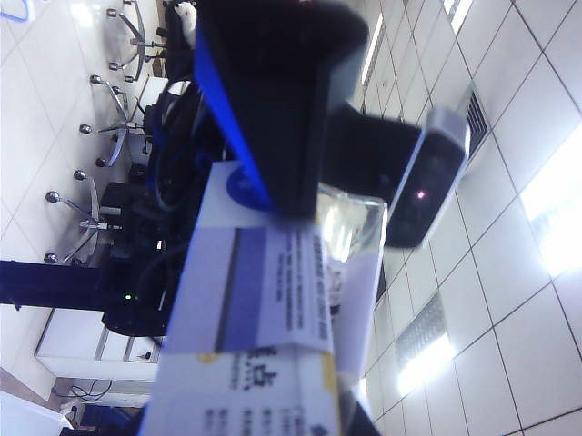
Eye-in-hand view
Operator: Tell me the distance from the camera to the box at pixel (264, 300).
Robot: 0.3 ft
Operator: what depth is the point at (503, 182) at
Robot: 6.9 ft
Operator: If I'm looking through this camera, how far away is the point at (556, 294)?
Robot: 5.6 ft
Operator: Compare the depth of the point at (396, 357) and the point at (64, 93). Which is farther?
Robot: The point at (396, 357)
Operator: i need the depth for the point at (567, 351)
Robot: 5.4 ft
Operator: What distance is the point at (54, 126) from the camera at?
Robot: 5.8 ft
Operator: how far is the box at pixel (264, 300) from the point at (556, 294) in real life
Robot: 6.5 ft
